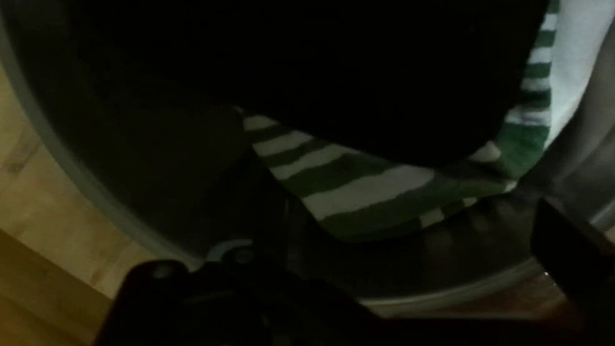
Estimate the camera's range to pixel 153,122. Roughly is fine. Its depth is about 0.22 metres.
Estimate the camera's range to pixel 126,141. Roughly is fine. Its depth is about 0.20 metres.
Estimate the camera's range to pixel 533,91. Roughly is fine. Its depth is about 0.18 metres.
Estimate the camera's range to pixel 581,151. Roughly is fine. Its depth is about 0.20 metres.
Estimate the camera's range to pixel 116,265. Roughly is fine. Its depth is about 0.34 metres.
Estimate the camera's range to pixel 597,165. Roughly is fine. Its depth is about 0.19 metres.
